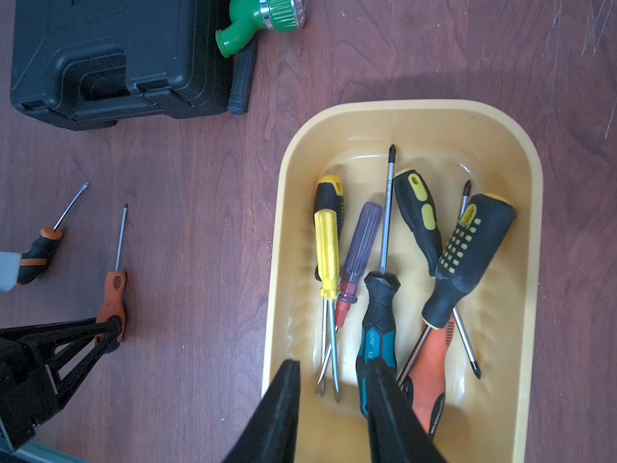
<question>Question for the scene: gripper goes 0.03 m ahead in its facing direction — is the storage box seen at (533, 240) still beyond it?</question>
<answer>Yep</answer>
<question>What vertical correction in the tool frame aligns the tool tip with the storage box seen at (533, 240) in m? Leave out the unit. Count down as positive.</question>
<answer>-0.015</answer>
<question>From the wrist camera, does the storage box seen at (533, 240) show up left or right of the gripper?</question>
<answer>right</answer>
